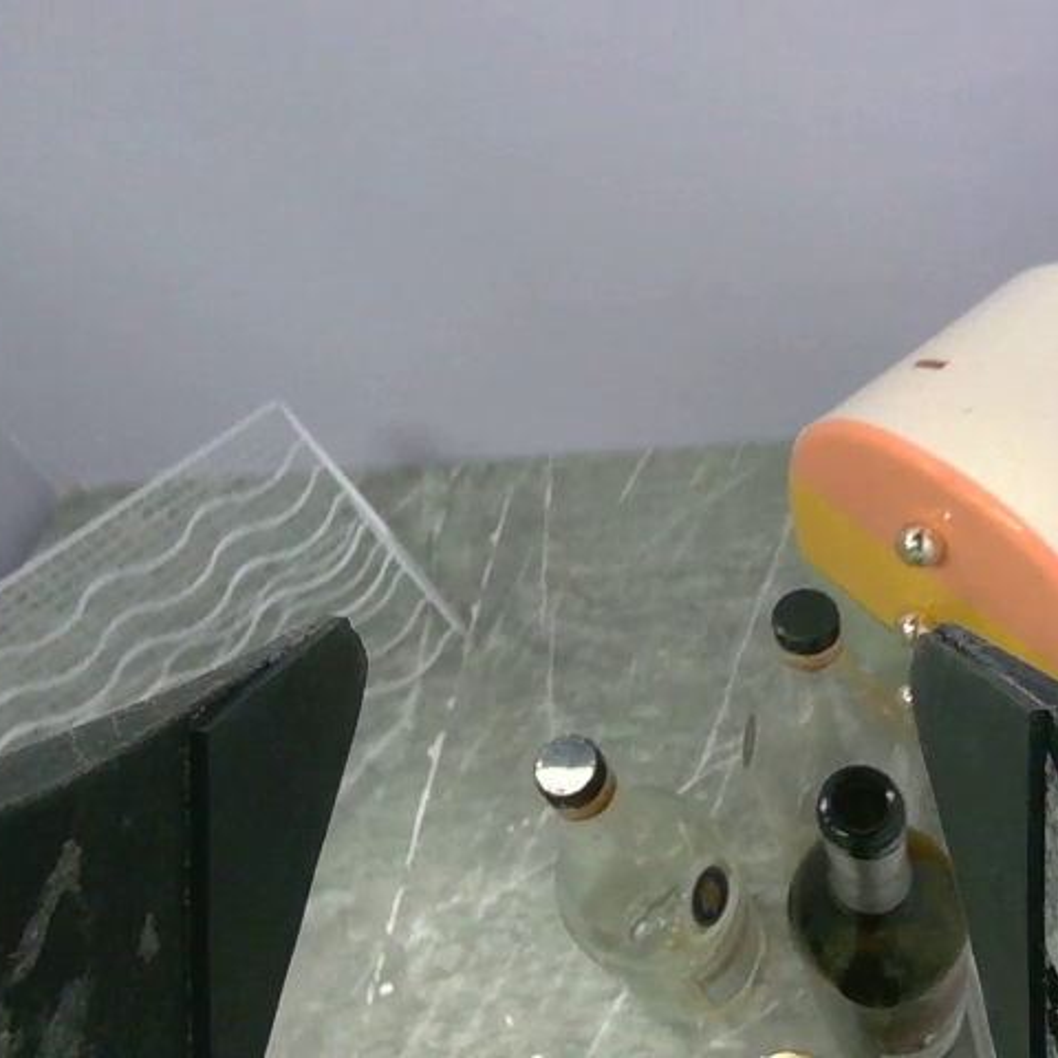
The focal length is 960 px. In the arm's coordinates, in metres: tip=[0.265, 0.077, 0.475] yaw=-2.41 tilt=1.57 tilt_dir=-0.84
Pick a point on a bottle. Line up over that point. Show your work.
Bottle: at (651, 887)
Where the gripper would land: below the picture
Error right in the picture ≈ -0.065 m
Error up in the picture ≈ 0.067 m
Picture right, in the arm's axes = (cos(yaw), sin(yaw)) = (cos(-2.41), sin(-2.41)) = (-0.744, -0.668)
Picture up, in the arm's axes = (-sin(yaw), cos(yaw)) = (0.668, -0.744)
Move = error right * picture right + error up * picture up = -0.065 * (-0.744, -0.668) + 0.067 * (0.668, -0.744) = (0.093, -0.006) m
Goal = tip + move = (0.265, 0.077) + (0.093, -0.006) = (0.358, 0.071) m
Distance to move = sqrt(0.093^2 + (-0.006)^2) = 0.093 m
Lined up to begin with (within 0.02 m)? 0.093 >= 0.02, so no
